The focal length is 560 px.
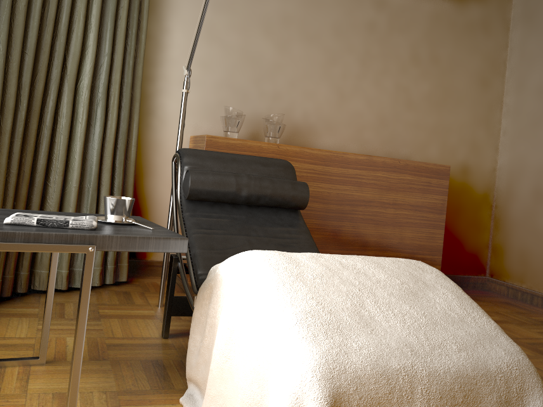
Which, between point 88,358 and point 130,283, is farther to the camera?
point 130,283

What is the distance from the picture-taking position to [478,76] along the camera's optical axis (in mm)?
4282

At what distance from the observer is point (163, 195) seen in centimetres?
352

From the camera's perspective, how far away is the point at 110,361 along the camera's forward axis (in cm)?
205

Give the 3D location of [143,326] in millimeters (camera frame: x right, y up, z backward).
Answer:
(-557, -534, -2497)

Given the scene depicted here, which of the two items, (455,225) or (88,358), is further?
(455,225)

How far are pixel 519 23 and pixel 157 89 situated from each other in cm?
285

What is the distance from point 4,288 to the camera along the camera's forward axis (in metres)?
2.63

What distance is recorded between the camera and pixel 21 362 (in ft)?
6.27

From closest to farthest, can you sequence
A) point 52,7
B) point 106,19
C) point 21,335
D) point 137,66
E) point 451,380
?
point 451,380
point 21,335
point 52,7
point 106,19
point 137,66

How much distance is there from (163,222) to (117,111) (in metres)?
0.82

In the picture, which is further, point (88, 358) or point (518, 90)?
point (518, 90)

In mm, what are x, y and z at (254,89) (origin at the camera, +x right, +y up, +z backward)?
(-111, 753, -3658)

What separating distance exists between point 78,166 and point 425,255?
224 cm

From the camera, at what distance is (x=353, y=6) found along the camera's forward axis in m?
3.86

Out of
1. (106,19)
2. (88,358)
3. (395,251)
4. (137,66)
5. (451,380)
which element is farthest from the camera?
(395,251)

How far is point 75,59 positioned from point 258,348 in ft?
6.57

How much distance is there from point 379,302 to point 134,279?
2269 mm

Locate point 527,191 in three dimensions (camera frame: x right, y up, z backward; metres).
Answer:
(1.87, 0.09, -4.13)

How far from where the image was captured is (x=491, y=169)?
440cm

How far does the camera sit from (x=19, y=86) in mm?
2473

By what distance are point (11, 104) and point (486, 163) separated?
3.44m

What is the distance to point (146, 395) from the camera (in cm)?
180
